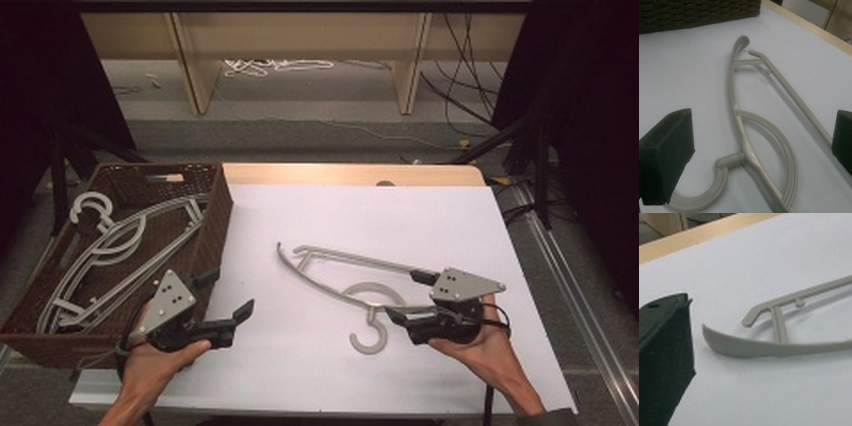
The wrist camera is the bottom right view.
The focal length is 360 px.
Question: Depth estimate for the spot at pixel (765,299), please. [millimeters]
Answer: 379

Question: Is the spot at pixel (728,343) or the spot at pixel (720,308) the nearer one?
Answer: spot at pixel (728,343)

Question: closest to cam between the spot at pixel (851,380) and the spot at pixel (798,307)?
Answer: spot at pixel (851,380)

